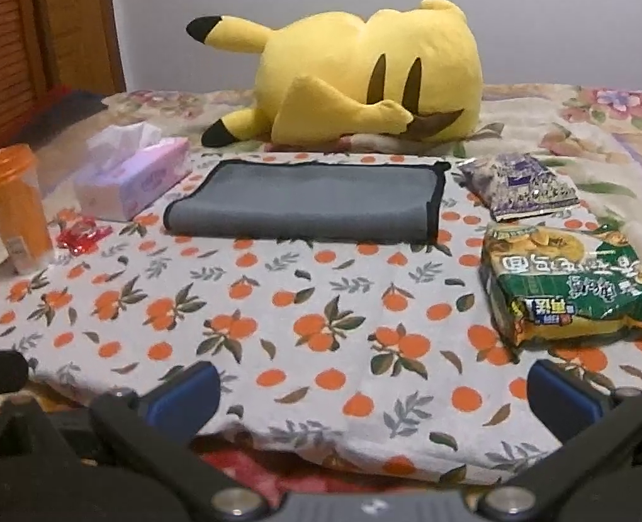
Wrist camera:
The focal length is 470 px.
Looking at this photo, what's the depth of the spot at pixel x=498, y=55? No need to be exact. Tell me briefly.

Around 154 centimetres.

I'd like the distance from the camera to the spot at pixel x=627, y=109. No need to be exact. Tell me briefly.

I'd say 81 centimetres.

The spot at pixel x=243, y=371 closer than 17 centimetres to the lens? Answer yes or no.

no

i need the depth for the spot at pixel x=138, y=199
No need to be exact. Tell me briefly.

Somewhere near 56 centimetres.

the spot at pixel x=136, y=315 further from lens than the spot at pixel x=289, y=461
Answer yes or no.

yes

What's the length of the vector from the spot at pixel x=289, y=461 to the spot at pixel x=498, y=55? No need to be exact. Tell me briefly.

169 centimetres or so.

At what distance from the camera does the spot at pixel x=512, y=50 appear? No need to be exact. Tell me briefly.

It's about 151 centimetres away.

